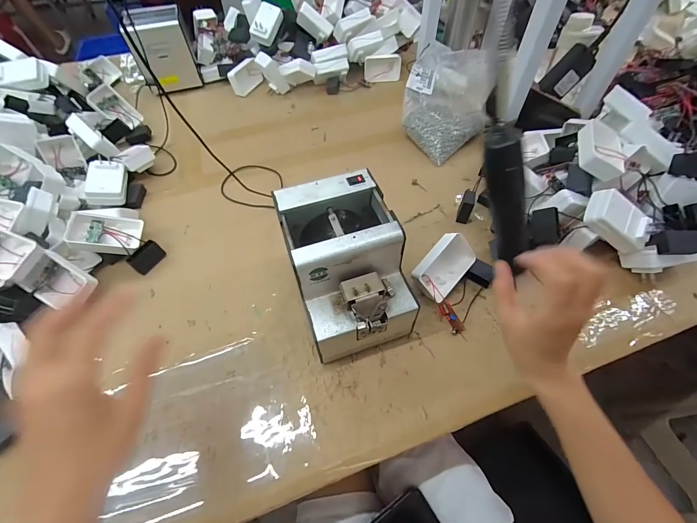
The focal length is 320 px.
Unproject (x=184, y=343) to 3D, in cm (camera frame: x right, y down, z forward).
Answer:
(-21.8, 10.9, 42.7)

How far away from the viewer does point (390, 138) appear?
668mm

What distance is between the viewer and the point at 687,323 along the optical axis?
0.43m

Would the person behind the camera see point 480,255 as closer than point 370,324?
No

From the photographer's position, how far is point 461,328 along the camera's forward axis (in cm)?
41.9

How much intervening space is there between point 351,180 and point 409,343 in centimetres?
22.3

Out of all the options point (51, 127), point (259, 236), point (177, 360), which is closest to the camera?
point (177, 360)

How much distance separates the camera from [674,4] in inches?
39.59

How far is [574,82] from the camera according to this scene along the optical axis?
2.042ft

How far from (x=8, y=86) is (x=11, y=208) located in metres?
0.39

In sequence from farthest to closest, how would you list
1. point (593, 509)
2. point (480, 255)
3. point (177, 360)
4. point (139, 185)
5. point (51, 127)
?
point (51, 127) → point (139, 185) → point (480, 255) → point (177, 360) → point (593, 509)

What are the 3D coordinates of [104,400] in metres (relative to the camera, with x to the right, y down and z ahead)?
(-0.172, 0.098, 0.226)

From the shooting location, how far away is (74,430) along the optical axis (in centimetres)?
20.7

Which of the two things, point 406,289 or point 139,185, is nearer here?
point 406,289

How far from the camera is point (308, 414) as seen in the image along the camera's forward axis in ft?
1.23

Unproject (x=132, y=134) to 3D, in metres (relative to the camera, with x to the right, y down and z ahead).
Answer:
(-0.460, -0.270, 0.682)

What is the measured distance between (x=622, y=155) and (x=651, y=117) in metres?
0.09

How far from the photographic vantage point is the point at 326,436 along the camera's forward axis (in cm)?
36.2

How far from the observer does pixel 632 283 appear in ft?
1.52

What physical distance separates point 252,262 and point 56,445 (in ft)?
1.06

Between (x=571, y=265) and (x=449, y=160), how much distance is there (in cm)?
40.1

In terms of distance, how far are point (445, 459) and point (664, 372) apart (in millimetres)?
1054

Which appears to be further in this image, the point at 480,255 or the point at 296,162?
the point at 296,162
